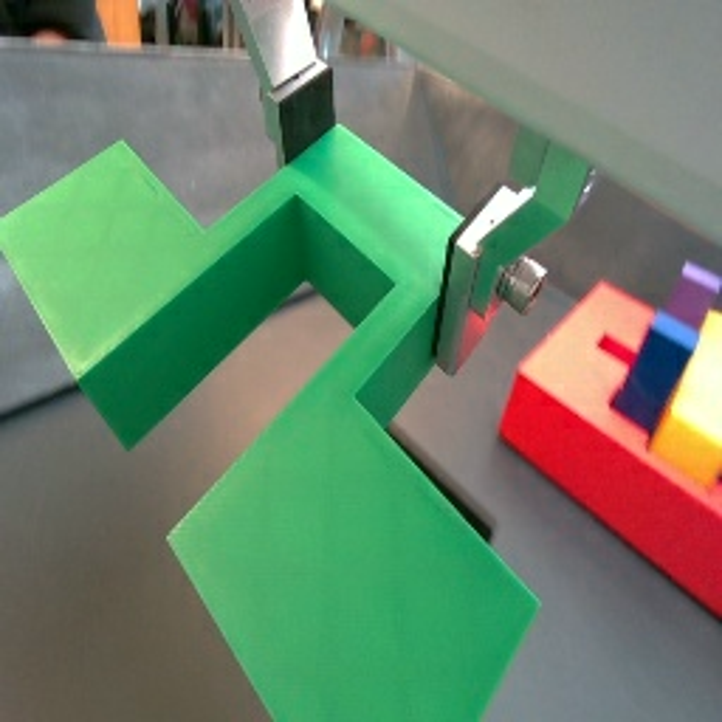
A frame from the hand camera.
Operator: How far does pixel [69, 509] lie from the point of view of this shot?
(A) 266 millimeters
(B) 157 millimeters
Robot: A
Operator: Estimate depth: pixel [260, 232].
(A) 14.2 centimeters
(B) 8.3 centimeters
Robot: A
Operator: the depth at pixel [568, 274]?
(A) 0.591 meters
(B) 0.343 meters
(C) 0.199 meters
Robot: A
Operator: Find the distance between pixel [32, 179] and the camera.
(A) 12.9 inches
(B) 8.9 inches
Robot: A
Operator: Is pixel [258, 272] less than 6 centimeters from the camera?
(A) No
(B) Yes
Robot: A
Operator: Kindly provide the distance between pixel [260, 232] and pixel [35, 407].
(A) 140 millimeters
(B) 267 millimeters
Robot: B
